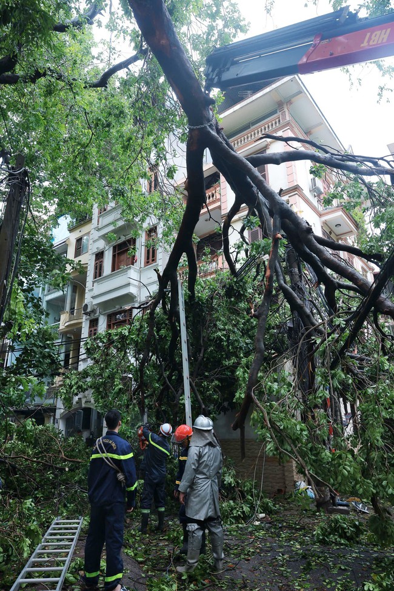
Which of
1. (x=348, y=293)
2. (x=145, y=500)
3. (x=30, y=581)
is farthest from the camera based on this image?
(x=348, y=293)

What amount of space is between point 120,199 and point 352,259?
1298 centimetres

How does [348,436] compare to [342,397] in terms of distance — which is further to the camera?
[342,397]

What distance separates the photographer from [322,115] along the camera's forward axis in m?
16.8

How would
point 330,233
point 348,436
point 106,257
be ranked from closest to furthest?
point 348,436
point 330,233
point 106,257

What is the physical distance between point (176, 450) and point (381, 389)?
623 centimetres

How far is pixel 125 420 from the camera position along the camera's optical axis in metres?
9.47

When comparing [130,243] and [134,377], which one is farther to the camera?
[130,243]

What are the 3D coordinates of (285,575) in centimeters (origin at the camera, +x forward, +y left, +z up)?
(491, -107, -339)

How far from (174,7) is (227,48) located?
1.89 meters

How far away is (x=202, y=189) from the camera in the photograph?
20.7 ft

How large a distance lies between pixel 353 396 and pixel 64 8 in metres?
7.52

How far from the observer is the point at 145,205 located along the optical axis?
410 inches

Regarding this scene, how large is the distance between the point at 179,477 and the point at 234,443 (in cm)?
713

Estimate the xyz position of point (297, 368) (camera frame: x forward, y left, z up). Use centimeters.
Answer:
(511, -126, -92)

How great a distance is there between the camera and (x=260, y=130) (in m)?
16.8

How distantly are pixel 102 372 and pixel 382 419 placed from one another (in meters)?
7.93

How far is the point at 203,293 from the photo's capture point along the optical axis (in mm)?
10469

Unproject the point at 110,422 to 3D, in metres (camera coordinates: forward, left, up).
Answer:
(4.74, 1.01, -1.48)

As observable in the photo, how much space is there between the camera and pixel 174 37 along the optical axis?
16.4ft

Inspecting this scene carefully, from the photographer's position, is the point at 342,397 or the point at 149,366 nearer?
the point at 342,397

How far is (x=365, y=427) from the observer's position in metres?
4.29

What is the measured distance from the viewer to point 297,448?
13.6ft
